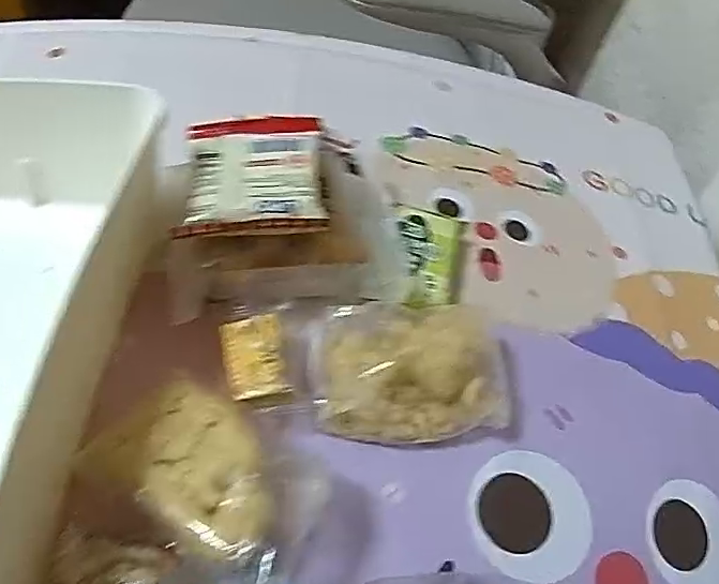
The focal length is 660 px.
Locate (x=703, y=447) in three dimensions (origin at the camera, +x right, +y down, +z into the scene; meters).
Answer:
(0.205, 0.080, 0.347)

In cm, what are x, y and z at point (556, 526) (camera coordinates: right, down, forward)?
(9.7, 11.0, 29.7)

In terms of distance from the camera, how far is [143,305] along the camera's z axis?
32.6 cm

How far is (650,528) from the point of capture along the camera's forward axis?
30.8cm

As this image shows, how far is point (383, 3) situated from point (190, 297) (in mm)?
360

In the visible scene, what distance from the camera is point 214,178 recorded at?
31.2 centimetres

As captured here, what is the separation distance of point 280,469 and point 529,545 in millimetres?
128

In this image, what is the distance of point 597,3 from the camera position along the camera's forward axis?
681mm

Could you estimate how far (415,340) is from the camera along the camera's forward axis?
311 millimetres

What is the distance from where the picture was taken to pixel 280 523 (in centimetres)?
23.8

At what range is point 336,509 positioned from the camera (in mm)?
281

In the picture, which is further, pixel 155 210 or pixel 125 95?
pixel 155 210

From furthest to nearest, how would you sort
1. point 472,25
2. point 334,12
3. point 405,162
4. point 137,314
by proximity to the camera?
point 334,12 > point 472,25 > point 405,162 > point 137,314

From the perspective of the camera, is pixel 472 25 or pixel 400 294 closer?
pixel 400 294

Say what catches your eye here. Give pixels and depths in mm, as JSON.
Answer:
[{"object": "small yellow packet", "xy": [257, 359], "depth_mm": 298}, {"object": "grey chair", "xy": [445, 11], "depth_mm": 564}, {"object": "green packet", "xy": [425, 254], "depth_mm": 361}, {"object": "white tray", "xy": [70, 354], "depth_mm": 232}, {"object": "red-edged packet", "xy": [254, 182], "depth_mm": 311}]

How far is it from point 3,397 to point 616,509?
1.023ft

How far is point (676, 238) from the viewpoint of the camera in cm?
45.9
